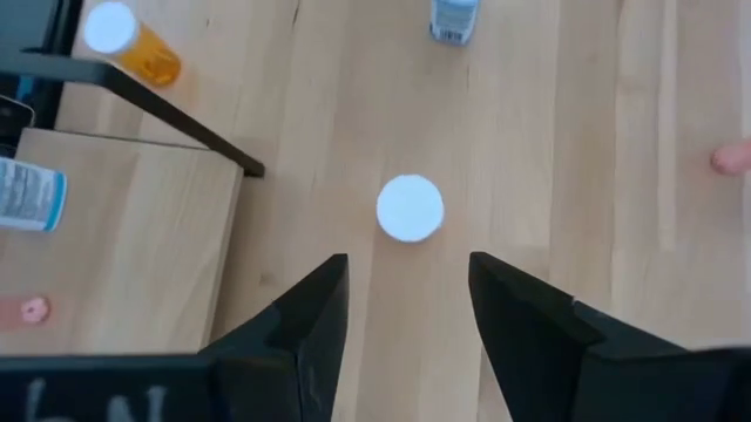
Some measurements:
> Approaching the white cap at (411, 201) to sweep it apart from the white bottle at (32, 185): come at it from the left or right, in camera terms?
left
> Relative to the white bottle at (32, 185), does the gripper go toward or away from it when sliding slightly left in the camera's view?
toward
